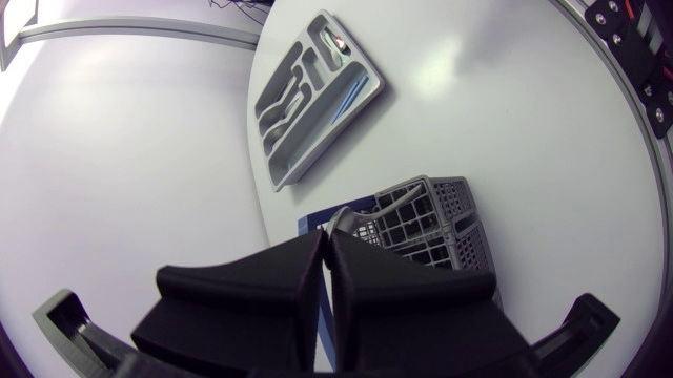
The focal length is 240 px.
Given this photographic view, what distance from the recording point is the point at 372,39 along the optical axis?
0.39m

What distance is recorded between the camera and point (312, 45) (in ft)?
1.53

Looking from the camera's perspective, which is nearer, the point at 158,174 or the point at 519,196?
the point at 519,196

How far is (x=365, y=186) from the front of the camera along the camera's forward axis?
414mm

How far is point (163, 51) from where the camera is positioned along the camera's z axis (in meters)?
0.83

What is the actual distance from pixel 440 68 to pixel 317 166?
1.064ft

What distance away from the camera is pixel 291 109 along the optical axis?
0.56 meters

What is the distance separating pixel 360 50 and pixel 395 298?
1.375ft

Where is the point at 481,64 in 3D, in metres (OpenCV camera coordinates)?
(0.204, -0.141, 0.244)

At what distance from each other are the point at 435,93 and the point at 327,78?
0.25 metres

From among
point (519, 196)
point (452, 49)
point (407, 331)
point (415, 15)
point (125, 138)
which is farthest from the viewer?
point (125, 138)

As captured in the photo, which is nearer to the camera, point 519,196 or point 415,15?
point 519,196

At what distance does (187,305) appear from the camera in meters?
0.04

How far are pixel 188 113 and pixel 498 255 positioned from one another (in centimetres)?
98.2

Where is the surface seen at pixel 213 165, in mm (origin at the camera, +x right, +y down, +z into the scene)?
(-387, -20, 755)

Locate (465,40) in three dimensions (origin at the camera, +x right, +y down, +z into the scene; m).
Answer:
(0.194, -0.184, 0.256)

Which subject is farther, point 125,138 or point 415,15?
point 125,138

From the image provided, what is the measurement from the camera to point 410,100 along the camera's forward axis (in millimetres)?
337

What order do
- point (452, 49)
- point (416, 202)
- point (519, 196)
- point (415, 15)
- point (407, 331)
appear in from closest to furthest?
1. point (407, 331)
2. point (416, 202)
3. point (519, 196)
4. point (452, 49)
5. point (415, 15)

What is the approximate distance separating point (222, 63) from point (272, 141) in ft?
2.30

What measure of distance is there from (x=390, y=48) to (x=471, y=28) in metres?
0.15

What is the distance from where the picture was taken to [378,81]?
1.131 feet

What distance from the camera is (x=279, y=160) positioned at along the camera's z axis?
1.937 feet
